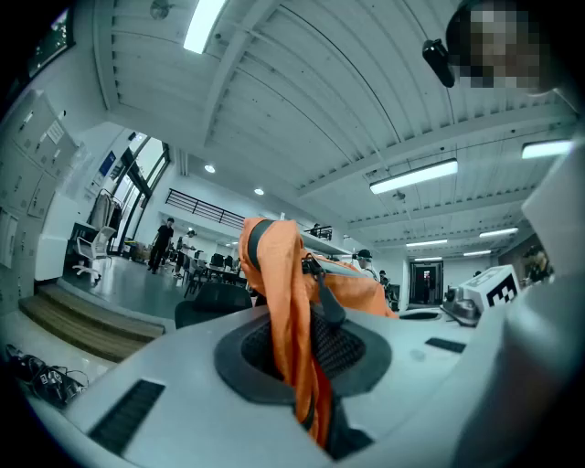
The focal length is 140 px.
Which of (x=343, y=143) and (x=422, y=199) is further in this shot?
(x=422, y=199)

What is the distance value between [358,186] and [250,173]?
187.4 cm

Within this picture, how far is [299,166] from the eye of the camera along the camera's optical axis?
6.829ft

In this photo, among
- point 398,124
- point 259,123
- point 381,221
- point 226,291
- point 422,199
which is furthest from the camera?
point 381,221

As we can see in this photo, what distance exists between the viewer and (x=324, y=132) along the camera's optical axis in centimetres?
144.1

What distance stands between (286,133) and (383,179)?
1.367 meters

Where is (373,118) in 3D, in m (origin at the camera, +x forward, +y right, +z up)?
(1.112, 0.840, 1.227)

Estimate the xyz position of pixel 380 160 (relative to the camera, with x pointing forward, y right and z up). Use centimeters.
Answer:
(136.9, 100.9, 85.0)

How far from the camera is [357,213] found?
3.125 metres

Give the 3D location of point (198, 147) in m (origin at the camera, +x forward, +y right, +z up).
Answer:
(1.592, -1.408, 1.243)

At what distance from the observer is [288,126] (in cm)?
143.6

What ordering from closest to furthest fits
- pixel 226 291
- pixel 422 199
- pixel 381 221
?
pixel 226 291, pixel 422 199, pixel 381 221

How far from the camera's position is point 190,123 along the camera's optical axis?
4.330 feet

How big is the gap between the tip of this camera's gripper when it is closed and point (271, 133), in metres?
2.003

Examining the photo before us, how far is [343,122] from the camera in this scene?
49.75 inches

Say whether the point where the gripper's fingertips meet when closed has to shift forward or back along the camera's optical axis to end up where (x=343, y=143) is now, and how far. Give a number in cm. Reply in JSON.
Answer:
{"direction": "forward", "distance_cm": 140.8}

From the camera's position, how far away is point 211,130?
1.495 meters

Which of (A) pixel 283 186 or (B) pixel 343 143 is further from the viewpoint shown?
(A) pixel 283 186

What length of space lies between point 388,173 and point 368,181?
20.67 inches

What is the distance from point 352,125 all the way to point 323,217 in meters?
2.106

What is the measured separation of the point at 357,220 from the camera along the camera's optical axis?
11.525ft

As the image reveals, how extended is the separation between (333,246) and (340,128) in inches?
71.03

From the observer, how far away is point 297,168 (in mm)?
2131

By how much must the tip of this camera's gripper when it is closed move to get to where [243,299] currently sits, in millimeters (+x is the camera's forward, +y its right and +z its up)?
(653, -321, -355)

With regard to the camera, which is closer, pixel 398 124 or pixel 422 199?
pixel 398 124

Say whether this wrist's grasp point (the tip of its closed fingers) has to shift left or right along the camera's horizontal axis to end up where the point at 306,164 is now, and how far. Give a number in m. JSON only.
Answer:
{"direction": "right", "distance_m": 0.170}

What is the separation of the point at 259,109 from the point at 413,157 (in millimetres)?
2038
